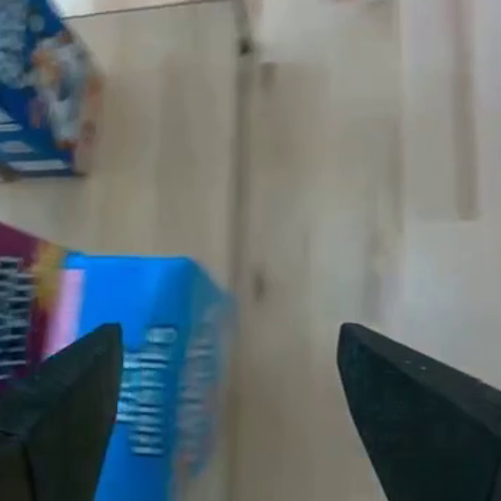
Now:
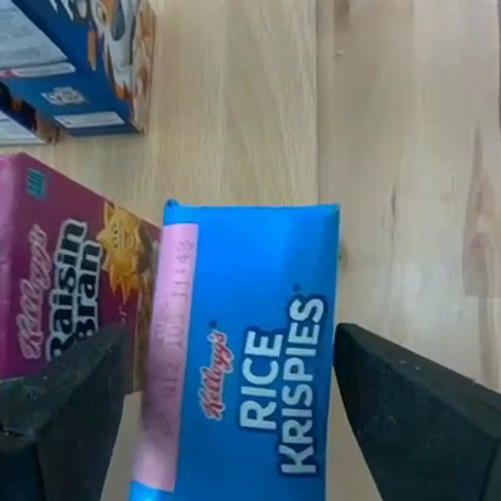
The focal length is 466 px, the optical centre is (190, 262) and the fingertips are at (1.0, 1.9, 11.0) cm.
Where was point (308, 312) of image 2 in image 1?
[164, 337]
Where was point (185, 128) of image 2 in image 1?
[123, 170]
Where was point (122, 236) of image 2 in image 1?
[52, 269]
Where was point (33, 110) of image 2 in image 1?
out of view
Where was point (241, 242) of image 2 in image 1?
[119, 280]
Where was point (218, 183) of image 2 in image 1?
[149, 221]
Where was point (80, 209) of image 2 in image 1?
[14, 248]
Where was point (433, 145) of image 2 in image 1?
[337, 194]
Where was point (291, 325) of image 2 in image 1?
[147, 346]
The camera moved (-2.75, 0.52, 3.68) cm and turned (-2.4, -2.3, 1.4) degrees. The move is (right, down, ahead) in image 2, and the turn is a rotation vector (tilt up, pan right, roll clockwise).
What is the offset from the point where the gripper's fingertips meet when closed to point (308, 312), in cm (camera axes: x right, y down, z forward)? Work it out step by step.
Match in image 1: (164, 337)
Lens distortion: small
Corrected for the turn = (164, 337) rotated by (2.4, 2.3, -1.4) degrees = (184, 317)
Disparity in x = 184 - 308 = -124 px
Pixels from centre = 184 - 190 = -6 px
Depth = (focal length * move right - pixels from centre * move ahead) / disparity = (466 * (-2.75) - (-6) * 3.68) / (-124) = (-1281.5 - (-22.08)) / (-124) = -1259.42 / (-124) = 10.2 cm
Right of the camera = (x - centre x) * depth / focal length = (308 - 190) * 10.2 / 466 = 2.6 cm
Down from the camera = (y - centre y) * depth / focal length = (312 - 262) * 10.2 / 466 = 1.1 cm
From the fingertips = (right, down, depth) - fingertips = (2.6, 1.1, 10.2) - (1.0, 1.9, 11.0) = (1.6, -0.8, -0.8) cm
Between the fingers? yes
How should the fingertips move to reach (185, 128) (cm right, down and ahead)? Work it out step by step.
Match in image 1: (123, 170)
Lens distortion: small
Corrected for the turn = (123, 170) rotated by (2.4, 2.3, -1.4) degrees = (139, 152)
Disparity in x = 139 - 185 = -46 px
Pixels from centre = 139 - 190 = -51 px
Depth = (focal length * move right - pixels from centre * move ahead) / disparity = (466 * (-2.75) - (-51) * 3.68) / (-46) = (-1281.5 - (-187.68)) / (-46) = -1093.82 / (-46) = 23.8 cm
Right of the camera = (x - centre x) * depth / focal length = (185 - 190) * 23.8 / 466 = -0.3 cm
Down from the camera = (y - centre y) * depth / focal length = (128 - 262) * 23.8 / 466 = -6.8 cm
From the fingertips = (right, down, depth) - fingertips = (-0.3, -6.8, 23.8) - (1.0, 1.9, 11.0) = (-1.3, -8.7, 12.8) cm
Between the fingers? no
